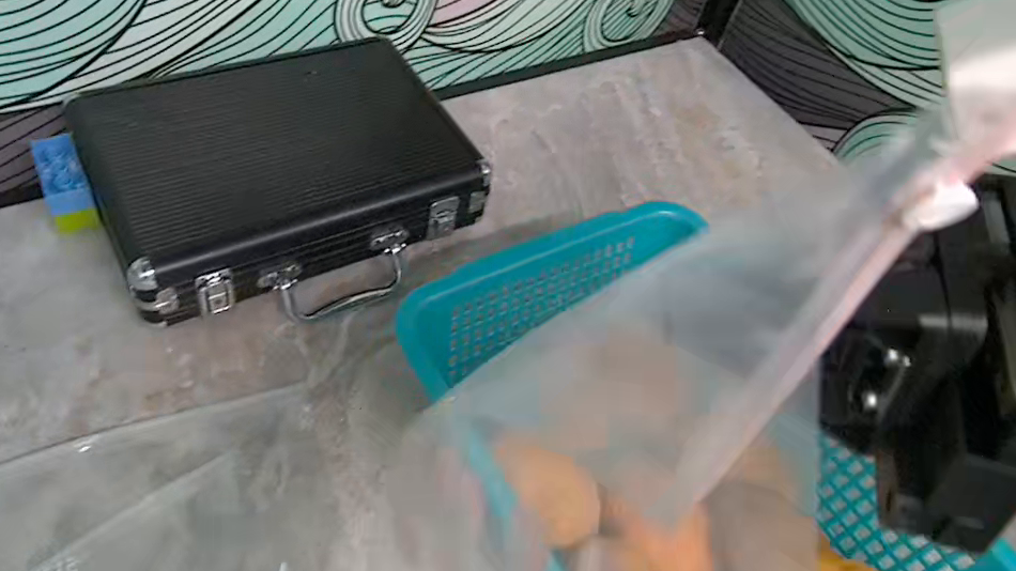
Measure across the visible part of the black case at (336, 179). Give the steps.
Actual size ≈ 29.9 cm
Edge pixels: (102, 223), (479, 153)
Size in the image = √((479 - 102)² + (223 - 153)²) = 383 px
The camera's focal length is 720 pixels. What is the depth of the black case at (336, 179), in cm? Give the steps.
Distance = focal length × actual size / size in the image = 720 × 29.9 / 383 = 56.2 cm
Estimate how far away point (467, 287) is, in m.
0.481
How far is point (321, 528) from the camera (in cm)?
47.7
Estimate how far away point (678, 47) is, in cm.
88.7
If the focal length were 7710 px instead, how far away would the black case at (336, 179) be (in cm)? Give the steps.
Distance = focal length × actual size / size in the image = 7710 × 29.9 / 383 = 601.9 cm
